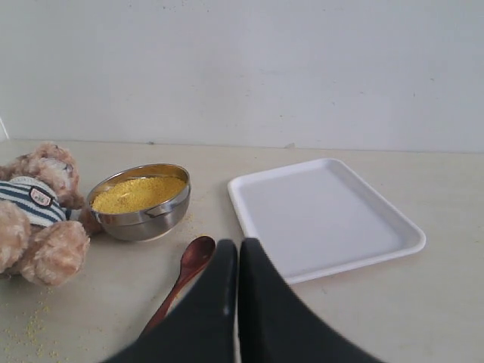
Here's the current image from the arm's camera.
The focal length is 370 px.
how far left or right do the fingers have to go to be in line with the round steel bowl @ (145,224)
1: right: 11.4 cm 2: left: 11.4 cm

2: left: 11.4 cm

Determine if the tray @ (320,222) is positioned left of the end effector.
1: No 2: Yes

1: No

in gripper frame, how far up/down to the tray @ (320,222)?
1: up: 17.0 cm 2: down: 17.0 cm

2: down: 17.0 cm

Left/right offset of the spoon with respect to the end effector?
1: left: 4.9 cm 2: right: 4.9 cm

1: left: 4.9 cm

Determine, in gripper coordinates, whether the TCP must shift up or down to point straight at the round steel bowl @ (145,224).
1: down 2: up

1: down

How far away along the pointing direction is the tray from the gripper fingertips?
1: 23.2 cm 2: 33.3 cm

2: 33.3 cm

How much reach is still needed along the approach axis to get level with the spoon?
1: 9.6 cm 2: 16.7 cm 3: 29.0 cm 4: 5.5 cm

3: 29.0 cm

